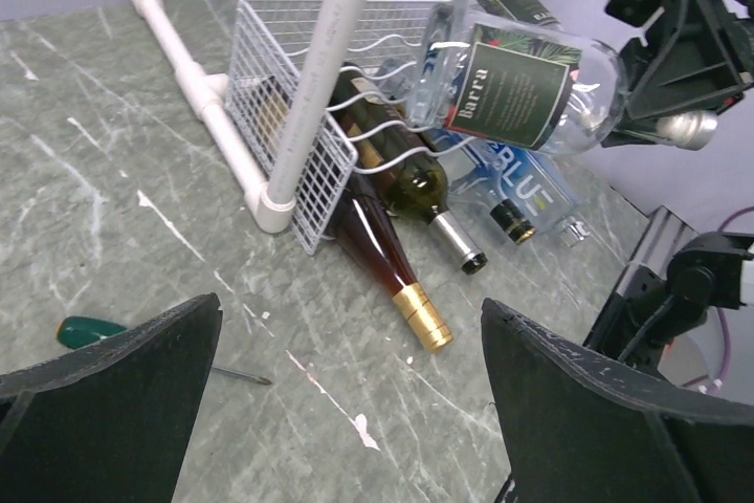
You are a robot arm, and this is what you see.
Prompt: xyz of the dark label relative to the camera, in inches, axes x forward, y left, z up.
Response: (12.4, -4.3, 4.7)

